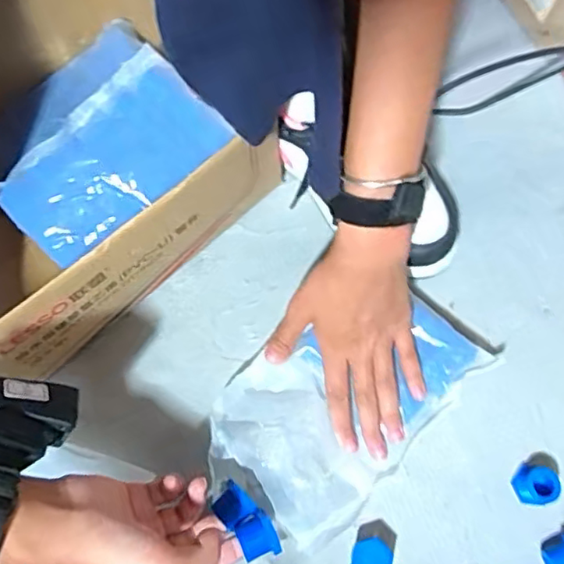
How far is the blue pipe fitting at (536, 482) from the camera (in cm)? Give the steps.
Opposite edges: (511, 484), (561, 484)
Physical size ≈ 3.8 cm
Apparent size = 561 - 511 = 50 px
Focal length ≈ 600 px
Depth = focal length × physical size / apparent size = 600 × 3.8 / 50 = 45.6 cm
